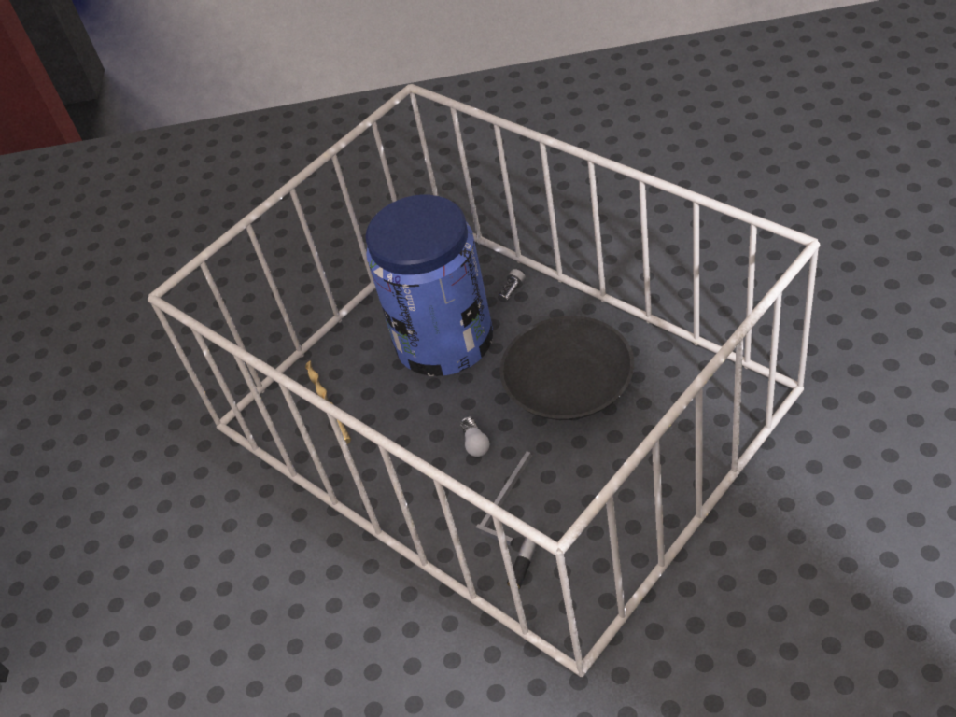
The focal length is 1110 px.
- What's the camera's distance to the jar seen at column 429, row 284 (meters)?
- 0.845 m
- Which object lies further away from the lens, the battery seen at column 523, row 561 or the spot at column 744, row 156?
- The spot at column 744, row 156
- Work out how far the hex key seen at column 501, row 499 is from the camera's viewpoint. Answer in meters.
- 0.836 m
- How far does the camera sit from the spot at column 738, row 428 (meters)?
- 0.778 m
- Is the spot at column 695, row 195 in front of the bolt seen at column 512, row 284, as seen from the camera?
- Yep
